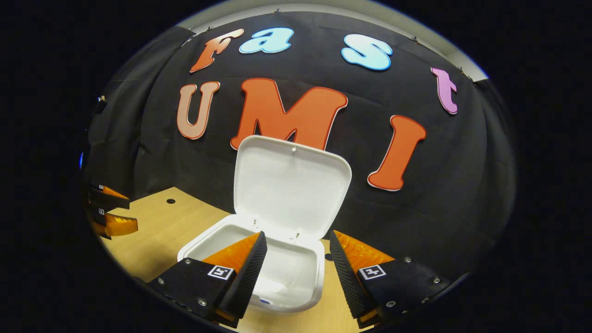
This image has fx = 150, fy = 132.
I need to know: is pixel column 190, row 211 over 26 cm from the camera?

Yes

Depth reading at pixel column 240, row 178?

It's 27.1 cm away.

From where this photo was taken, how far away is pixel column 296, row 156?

22.7 cm, roughly.

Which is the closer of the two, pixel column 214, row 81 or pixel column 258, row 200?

Pixel column 258, row 200.

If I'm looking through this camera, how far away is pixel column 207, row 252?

About 20.2 cm.

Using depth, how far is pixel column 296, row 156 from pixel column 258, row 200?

Roughly 12.9 cm in a straight line.

